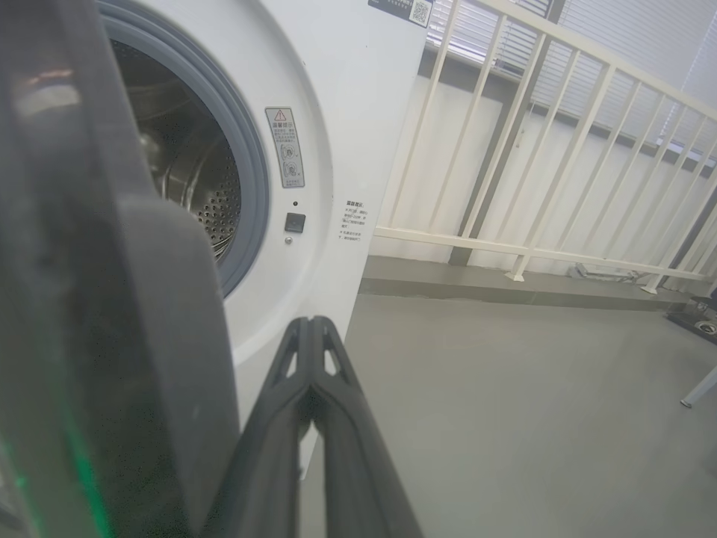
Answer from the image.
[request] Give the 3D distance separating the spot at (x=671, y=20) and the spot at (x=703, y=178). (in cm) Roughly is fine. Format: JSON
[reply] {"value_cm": 83}
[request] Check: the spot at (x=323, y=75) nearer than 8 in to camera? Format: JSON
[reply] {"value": false}
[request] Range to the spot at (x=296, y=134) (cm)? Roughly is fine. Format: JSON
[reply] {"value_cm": 35}
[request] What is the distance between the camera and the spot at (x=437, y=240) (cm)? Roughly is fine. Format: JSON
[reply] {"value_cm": 147}
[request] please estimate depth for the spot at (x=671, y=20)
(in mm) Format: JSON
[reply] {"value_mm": 1525}
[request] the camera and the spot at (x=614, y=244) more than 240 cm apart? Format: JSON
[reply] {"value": false}
